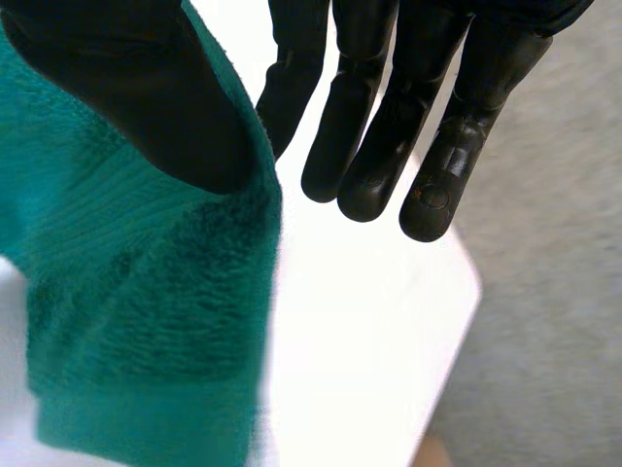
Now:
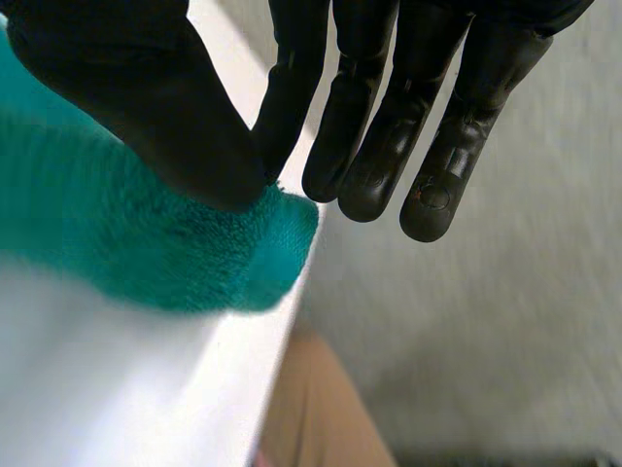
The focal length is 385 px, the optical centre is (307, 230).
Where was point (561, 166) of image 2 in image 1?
out of view
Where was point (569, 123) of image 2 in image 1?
out of view
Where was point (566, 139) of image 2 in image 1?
out of view
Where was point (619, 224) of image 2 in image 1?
out of view
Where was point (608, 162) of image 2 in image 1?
out of view
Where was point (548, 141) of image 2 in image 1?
out of view
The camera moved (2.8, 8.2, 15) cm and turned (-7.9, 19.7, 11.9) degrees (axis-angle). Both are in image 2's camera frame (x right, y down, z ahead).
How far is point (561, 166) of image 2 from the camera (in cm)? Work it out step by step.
In image 1: out of view, so can't triangulate
Depth ≈ 61.5 cm
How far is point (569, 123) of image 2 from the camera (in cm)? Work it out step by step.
In image 1: out of view, so can't triangulate
Depth ≈ 57.4 cm
